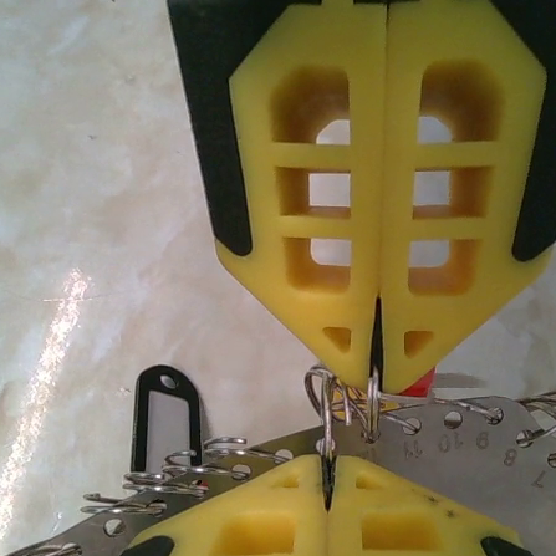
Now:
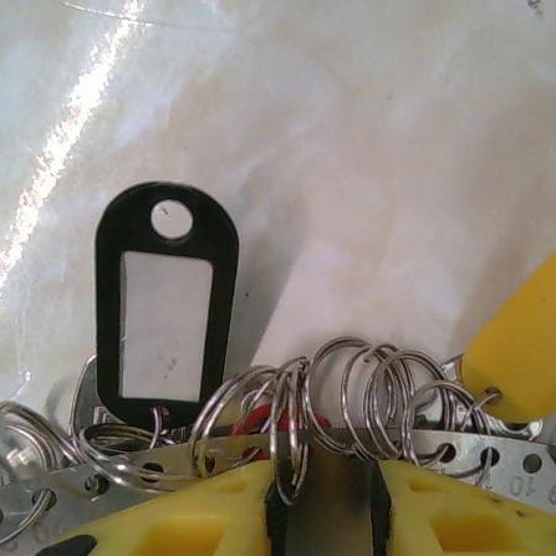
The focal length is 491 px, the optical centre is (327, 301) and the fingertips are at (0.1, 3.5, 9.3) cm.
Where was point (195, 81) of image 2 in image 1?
[131, 317]
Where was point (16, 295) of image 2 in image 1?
[46, 466]
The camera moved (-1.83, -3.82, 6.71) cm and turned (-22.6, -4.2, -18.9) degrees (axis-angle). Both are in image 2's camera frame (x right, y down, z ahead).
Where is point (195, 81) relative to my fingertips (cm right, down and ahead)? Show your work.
Match in image 1: (131, 317)
Lens distortion: small
With the camera's turn undone = (131, 317) rotated by (22.6, 4.2, 18.9) degrees = (194, 56)
Disparity in y = 56 − 81 = -25 px
Pixels from centre = 56 − 301 = -245 px
Depth = (focal length × move down − pixels from centre × move ahead) / disparity = (491 × (-3.82) − (-245) × 6.71) / (-25) = (-1875.62 − (-1643.95)) / (-25) = -231.67 / (-25) = 9.3 cm
Right of the camera = (x − centre x) × depth / focal length = (195 − 327) × 9.3 / 491 = -2.5 cm
Down from the camera = (y − centre y) × depth / focal length = (81 − 301) × 9.3 / 491 = -4.2 cm
Offset = (right, down, depth) − fingertips = (-2.5, -4.2, 9.3) − (0.1, 3.5, 9.3) = (-2.6, -7.7, 0.0) cm
Between the fingers? no
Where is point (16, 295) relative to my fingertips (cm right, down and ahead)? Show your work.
Match in image 1: (46, 466)
Lens distortion: small
With the camera's turn undone = (46, 466) rotated by (22.6, 4.2, 18.9) degrees = (91, 180)
Disparity in y = 180 − 295 = -115 px
Pixels from centre = 180 − 301 = -121 px
Depth = (focal length × move down − pixels from centre × move ahead) / disparity = (491 × (-3.82) − (-121) × 6.71) / (-115) = (-1875.62 − (-811.91)) / (-115) = -1063.71 / (-115) = 9.2 cm
Right of the camera = (x − centre x) × depth / focal length = (16 − 327) × 9.2 / 491 = -5.8 cm
Down from the camera = (y − centre y) × depth / focal length = (295 − 301) × 9.2 / 491 = -0.1 cm
Offset = (right, down, depth) − fingertips = (-5.8, -0.1, 9.2) − (0.1, 3.5, 9.3) = (-5.9, -3.6, -0.1) cm
Between the fingers? no
